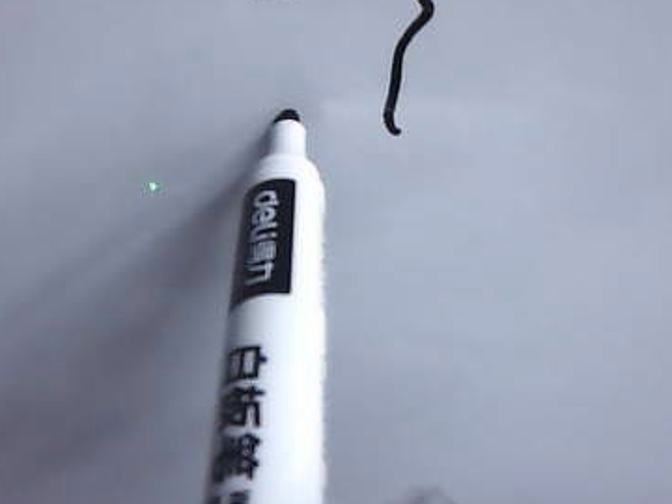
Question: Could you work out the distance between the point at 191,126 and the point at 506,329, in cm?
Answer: 7.5 centimetres.

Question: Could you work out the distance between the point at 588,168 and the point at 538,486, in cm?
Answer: 7.3 centimetres.

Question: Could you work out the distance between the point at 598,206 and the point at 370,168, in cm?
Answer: 4.3 centimetres.

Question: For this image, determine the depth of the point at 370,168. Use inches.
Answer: 6.4 inches.

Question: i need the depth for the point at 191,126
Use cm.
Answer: 16.7 centimetres.

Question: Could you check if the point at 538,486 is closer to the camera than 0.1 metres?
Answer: No.

